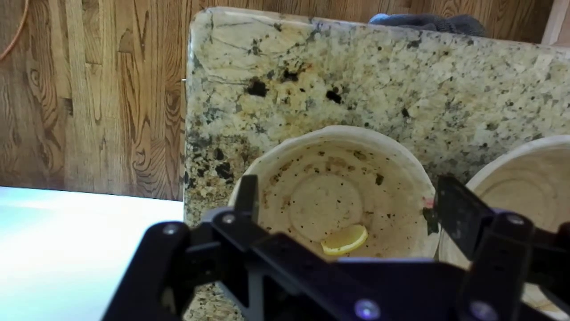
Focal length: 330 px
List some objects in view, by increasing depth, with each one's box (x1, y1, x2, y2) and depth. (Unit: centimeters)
1. white bowl: [245, 126, 439, 260], 35.9 cm
2. white bowl: [439, 136, 570, 320], 36.1 cm
3. yellow lemon wedge: [321, 224, 368, 256], 36.3 cm
4. dark gray cloth: [369, 14, 486, 37], 44.5 cm

